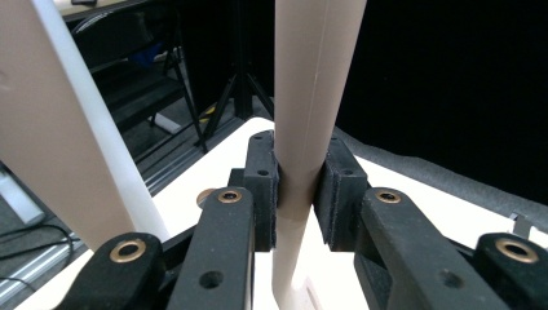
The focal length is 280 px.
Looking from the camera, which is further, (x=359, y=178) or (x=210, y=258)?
(x=359, y=178)

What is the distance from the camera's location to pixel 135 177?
13.1 cm

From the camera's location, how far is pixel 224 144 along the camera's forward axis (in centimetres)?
59.8

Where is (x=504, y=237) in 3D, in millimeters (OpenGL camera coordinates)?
(52, -18, -62)

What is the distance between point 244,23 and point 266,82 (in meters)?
0.346

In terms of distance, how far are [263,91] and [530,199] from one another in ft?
4.271

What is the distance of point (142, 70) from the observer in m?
1.242

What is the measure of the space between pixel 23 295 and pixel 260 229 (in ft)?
4.247

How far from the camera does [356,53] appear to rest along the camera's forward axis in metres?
1.191

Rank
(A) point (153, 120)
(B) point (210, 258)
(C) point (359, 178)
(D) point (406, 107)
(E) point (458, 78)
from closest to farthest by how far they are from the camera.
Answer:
(B) point (210, 258), (C) point (359, 178), (E) point (458, 78), (D) point (406, 107), (A) point (153, 120)

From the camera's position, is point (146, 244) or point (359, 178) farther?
point (359, 178)

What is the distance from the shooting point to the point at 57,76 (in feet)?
0.294

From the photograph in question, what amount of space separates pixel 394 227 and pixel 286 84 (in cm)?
4.3

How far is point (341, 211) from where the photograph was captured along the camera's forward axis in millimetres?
84

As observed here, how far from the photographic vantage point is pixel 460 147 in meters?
1.164

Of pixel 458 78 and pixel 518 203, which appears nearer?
pixel 458 78

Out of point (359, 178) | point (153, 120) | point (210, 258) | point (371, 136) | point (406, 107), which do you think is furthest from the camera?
point (153, 120)

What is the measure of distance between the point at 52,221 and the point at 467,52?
5.648 ft

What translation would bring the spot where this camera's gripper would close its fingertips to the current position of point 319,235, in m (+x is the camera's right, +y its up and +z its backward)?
(0.064, -0.121, -0.328)

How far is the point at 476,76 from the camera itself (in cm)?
98.6

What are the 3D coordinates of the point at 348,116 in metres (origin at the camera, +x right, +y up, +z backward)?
(0.379, 0.189, -1.396)

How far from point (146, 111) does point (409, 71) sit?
104.9 cm

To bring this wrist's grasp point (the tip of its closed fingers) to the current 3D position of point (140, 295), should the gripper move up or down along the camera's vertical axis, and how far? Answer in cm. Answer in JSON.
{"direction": "down", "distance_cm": 1.9}

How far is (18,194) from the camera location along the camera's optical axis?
3.966 feet

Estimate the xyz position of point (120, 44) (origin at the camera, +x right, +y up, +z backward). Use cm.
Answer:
(-50.0, 36.4, -91.6)

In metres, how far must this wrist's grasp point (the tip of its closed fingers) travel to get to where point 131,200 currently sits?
0.082

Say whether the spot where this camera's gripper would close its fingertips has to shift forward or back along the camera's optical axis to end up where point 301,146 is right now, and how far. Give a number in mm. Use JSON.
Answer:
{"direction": "back", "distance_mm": 30}
